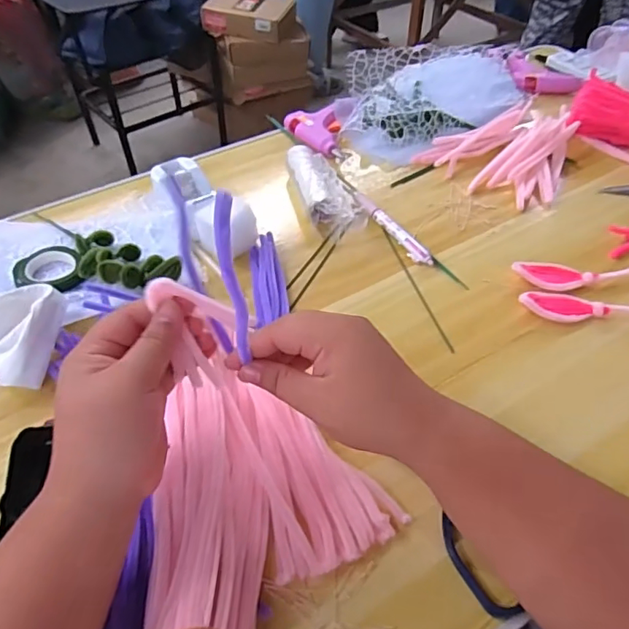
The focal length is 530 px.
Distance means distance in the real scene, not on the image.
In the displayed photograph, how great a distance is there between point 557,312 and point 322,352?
0.277 metres

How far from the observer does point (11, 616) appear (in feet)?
0.834

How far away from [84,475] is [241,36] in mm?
1693

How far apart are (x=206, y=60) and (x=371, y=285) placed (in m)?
1.522

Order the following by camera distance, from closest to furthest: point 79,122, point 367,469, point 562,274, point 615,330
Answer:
point 367,469
point 615,330
point 562,274
point 79,122

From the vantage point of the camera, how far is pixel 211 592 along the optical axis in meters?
0.299

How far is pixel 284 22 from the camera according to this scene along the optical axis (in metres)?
1.681

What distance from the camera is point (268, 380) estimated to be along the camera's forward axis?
32.4cm

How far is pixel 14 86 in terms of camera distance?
2.004m

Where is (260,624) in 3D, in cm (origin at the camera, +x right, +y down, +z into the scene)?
(-3.3, 18.7, 32.5)

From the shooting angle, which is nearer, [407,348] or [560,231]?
[407,348]

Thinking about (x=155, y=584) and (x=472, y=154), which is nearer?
(x=155, y=584)

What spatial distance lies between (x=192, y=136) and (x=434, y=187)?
170.0cm

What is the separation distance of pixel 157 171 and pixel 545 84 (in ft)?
1.847

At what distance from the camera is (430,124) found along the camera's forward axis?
0.666 metres

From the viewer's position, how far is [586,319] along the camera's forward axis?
0.475 m

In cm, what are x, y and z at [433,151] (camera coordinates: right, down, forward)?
(14.8, -20.3, 65.6)

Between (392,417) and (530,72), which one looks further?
(530,72)

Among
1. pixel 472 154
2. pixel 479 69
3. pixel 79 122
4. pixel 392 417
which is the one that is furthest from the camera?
pixel 79 122

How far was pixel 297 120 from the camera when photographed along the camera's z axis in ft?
2.285

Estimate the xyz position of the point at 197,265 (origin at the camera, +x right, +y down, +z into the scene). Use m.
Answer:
(-0.120, -0.051, 0.546)

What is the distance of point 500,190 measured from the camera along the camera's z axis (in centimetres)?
60.8

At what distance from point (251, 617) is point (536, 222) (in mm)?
470
